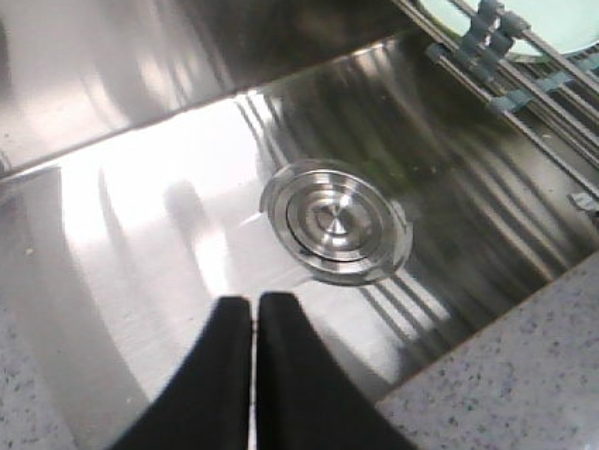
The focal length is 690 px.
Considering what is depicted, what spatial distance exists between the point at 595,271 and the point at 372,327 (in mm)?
229

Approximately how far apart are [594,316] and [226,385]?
0.31m

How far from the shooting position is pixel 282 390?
0.09 metres

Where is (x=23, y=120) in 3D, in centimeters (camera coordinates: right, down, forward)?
(-22.1, -8.3, 53.9)

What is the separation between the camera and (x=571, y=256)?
644 millimetres

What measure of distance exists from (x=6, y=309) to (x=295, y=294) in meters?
0.30

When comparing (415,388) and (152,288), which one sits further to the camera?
(152,288)

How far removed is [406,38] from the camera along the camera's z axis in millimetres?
722

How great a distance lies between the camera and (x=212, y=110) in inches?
26.16

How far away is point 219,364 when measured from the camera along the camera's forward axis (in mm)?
92

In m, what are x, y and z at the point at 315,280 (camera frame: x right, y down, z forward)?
(0.012, 0.046, 0.587)

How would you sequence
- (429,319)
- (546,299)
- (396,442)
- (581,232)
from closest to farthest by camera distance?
1. (396,442)
2. (546,299)
3. (429,319)
4. (581,232)

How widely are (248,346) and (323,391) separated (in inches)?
0.60

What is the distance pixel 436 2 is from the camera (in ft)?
1.86

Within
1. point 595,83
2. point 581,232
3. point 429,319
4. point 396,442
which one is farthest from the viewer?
point 581,232

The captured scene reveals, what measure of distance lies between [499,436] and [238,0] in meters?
0.42

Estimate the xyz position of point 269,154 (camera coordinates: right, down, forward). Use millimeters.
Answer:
(-28, -67, 653)

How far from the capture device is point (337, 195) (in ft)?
2.11

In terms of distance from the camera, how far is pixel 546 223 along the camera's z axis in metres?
0.66

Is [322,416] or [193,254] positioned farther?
[193,254]

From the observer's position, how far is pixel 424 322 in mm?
587

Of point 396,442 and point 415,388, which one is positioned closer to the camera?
point 396,442

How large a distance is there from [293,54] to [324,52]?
0.137ft
